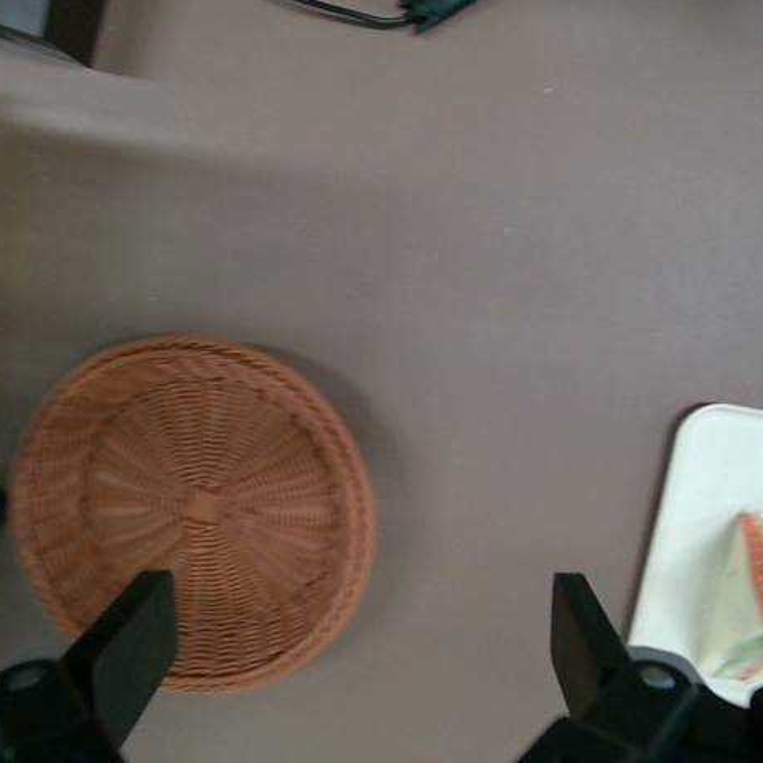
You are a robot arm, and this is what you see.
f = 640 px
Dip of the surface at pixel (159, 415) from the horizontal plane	8 deg
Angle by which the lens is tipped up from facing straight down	9 deg
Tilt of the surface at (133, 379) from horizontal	55 deg
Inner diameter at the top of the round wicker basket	0.27 m
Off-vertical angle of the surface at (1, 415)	90 deg
